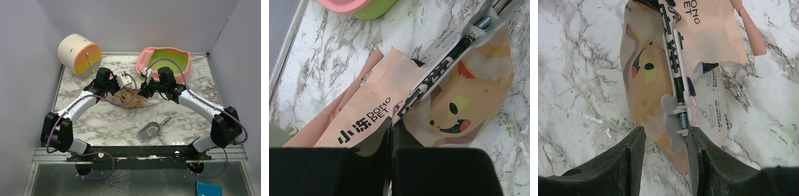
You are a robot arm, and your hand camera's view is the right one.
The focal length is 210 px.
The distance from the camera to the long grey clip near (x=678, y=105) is 17.8 centimetres.
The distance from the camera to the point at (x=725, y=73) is 32.8 centimetres.
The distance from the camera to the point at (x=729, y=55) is 21.5 centimetres.
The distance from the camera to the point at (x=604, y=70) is 34.9 centimetres.
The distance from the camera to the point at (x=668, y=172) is 29.9 centimetres.
